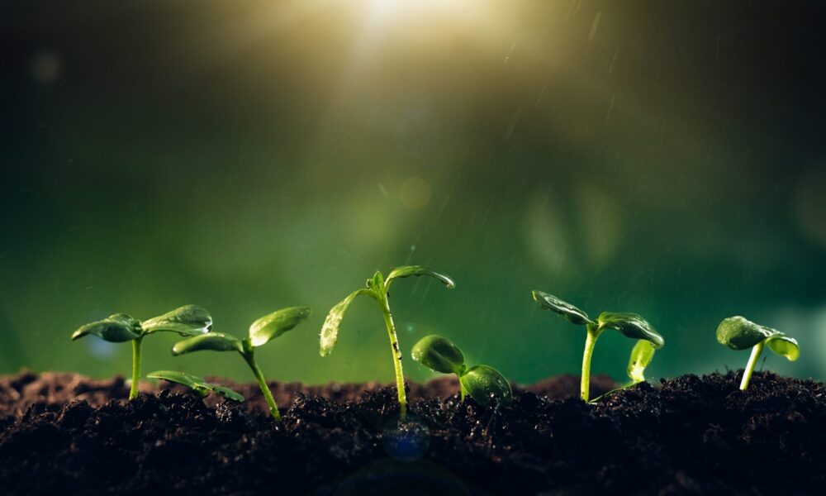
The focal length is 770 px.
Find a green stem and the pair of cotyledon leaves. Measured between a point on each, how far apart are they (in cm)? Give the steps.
Green stem: pixel (395, 356), depth ~ 26.4 cm
Pair of cotyledon leaves: pixel (159, 323), depth ~ 24.7 cm
Offset in the image plane ~ 7.6 cm
Depth offset = 26.4 - 24.7 = 1.7 cm
Total distance = sqrt(offset in the image plane**2 + depth offset**2) = sqrt(7.6**2 + 1.7**2) = 7.8 cm
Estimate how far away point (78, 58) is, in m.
0.353
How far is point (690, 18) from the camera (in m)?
0.357
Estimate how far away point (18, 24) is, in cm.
34.6
